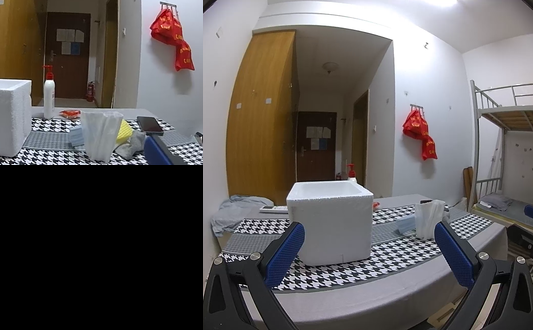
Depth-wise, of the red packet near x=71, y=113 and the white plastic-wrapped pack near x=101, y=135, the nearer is the white plastic-wrapped pack.
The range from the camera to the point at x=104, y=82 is 319 cm.
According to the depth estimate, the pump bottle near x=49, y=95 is 63 cm from the camera.
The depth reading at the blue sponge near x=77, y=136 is 44 cm.
